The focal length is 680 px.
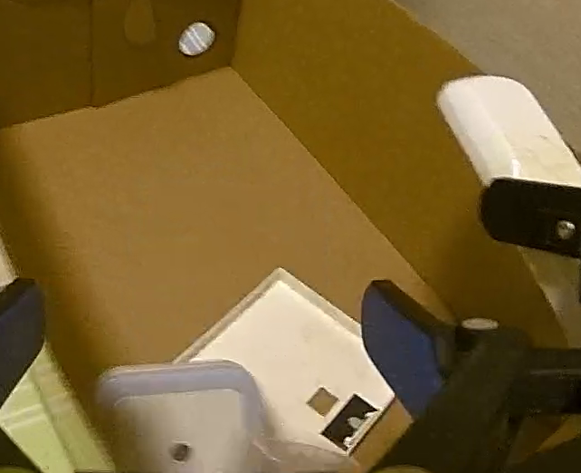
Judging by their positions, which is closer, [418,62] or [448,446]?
[448,446]

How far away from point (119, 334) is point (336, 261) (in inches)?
5.02

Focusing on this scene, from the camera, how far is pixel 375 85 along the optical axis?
1.175 ft

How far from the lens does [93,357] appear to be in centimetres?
31.3

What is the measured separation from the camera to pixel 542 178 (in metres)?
0.200

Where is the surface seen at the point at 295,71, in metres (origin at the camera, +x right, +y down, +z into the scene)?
(0.004, -0.102, 0.412)

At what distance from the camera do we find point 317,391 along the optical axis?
0.323m

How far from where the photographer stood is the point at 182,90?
44.5 cm

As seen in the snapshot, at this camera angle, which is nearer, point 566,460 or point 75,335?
point 566,460

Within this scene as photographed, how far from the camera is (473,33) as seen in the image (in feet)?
2.911

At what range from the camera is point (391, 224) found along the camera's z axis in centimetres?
39.0

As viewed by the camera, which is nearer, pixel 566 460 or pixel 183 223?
pixel 566 460

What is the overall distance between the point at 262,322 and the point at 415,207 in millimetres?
104

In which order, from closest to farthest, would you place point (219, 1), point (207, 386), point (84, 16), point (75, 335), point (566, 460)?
1. point (566, 460)
2. point (207, 386)
3. point (75, 335)
4. point (84, 16)
5. point (219, 1)

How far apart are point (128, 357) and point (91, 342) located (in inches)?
0.76

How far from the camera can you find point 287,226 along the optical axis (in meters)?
0.391

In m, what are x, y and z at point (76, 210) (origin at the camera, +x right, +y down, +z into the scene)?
(-0.119, -0.013, 0.365)

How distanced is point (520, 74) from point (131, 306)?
2.257ft

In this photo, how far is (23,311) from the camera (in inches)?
5.00

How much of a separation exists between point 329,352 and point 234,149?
0.152 m

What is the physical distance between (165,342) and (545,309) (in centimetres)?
18.4

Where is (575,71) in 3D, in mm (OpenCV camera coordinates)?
(361, -192, 777)

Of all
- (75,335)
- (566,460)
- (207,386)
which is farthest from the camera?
(75,335)
